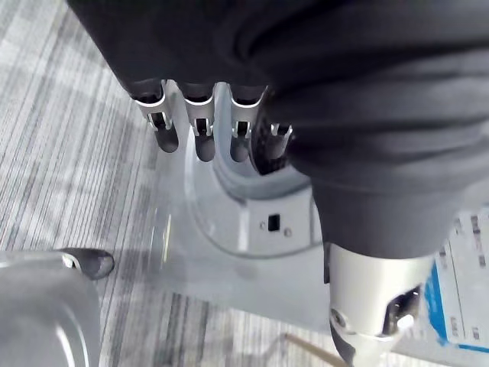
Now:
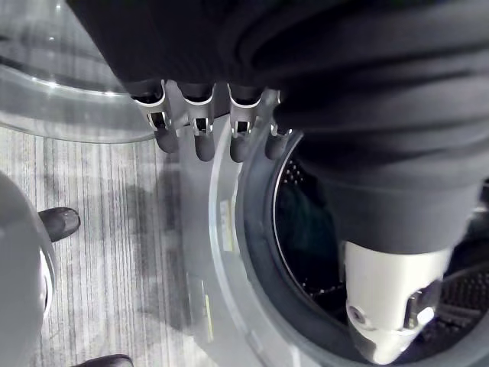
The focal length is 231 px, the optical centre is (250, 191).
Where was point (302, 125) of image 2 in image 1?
on the gripper
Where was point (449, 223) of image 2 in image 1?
on the gripper
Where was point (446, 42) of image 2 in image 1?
on the gripper
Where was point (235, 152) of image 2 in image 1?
on the gripper
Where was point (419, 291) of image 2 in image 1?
on the gripper
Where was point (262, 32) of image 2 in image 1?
on the gripper
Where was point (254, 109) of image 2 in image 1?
on the gripper
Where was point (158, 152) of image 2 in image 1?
hidden
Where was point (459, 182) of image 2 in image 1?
on the gripper
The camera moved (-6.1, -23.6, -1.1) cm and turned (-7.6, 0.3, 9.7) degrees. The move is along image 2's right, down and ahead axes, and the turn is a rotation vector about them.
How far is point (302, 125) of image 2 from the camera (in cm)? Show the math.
Match in image 1: it moves with the camera, so can't triangulate
Depth by eye: about 6.4 cm
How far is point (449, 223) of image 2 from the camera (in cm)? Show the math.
Match in image 1: it moves with the camera, so can't triangulate
Depth by eye: about 5.5 cm
